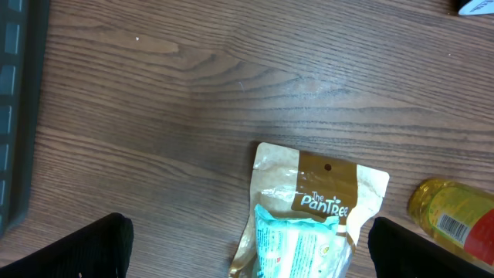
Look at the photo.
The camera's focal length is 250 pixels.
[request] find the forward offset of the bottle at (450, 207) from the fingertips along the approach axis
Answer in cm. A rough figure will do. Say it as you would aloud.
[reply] eleven centimetres
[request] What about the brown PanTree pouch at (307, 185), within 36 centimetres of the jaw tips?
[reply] yes
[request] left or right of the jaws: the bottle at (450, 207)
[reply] right
